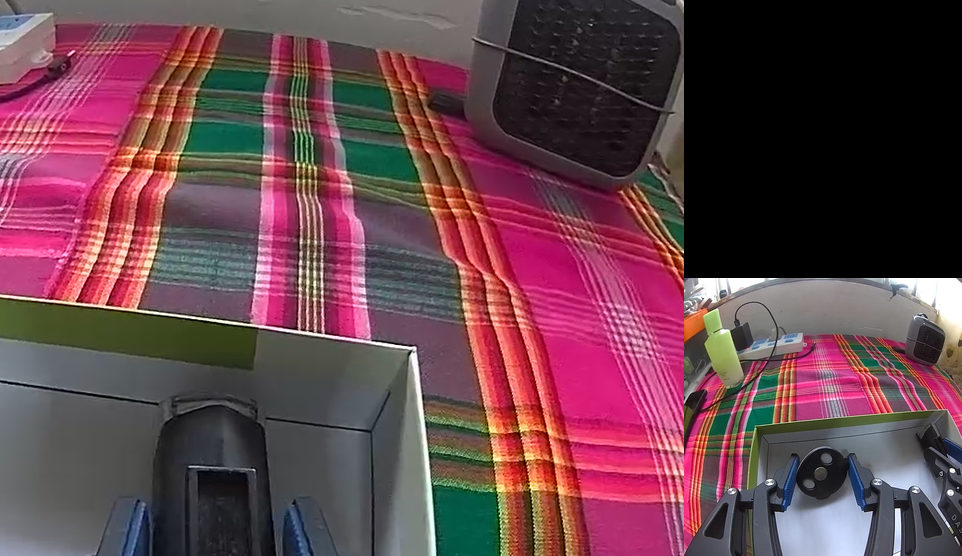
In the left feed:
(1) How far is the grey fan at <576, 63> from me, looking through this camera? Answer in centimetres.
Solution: 26.9 centimeters
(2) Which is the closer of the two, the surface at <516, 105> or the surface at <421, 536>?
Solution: the surface at <421, 536>
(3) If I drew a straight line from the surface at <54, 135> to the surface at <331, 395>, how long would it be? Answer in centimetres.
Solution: 19.7 centimeters
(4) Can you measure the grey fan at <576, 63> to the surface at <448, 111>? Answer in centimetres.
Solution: 9.6 centimeters
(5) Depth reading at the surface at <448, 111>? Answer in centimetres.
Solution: 34.6 centimeters
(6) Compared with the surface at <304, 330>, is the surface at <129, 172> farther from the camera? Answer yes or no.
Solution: yes
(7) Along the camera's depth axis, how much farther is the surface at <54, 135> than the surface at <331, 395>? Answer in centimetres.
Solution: 10.3 centimeters
